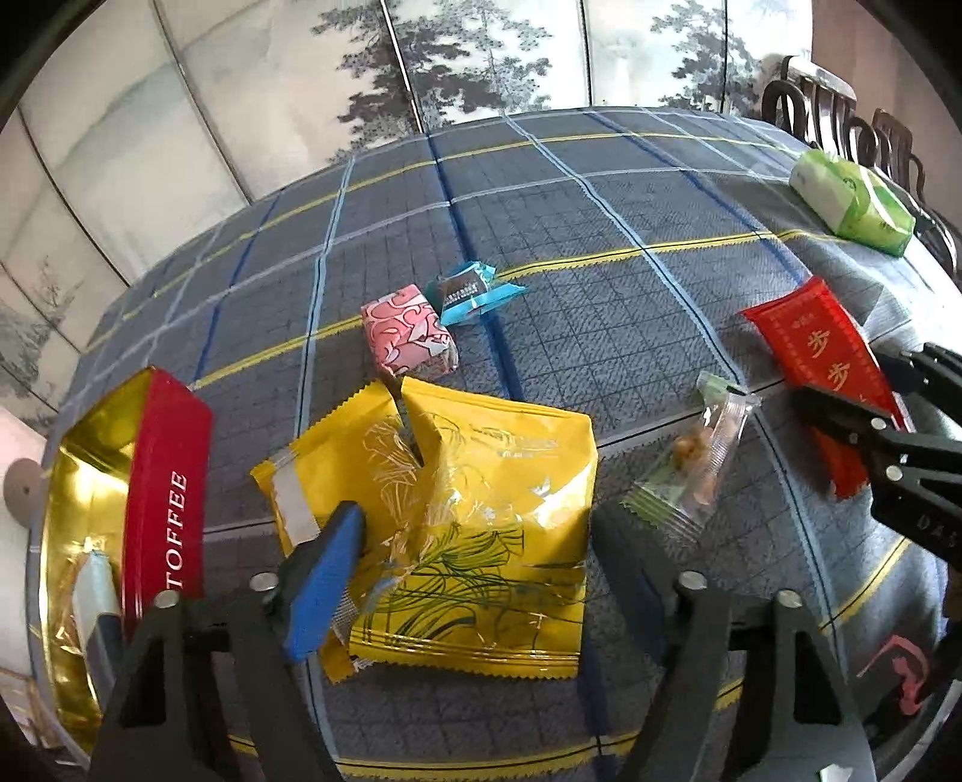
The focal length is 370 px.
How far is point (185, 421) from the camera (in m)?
0.157
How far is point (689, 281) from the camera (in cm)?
17.4
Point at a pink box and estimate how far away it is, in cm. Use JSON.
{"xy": [409, 340], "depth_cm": 15.1}
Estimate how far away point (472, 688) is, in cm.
9.9
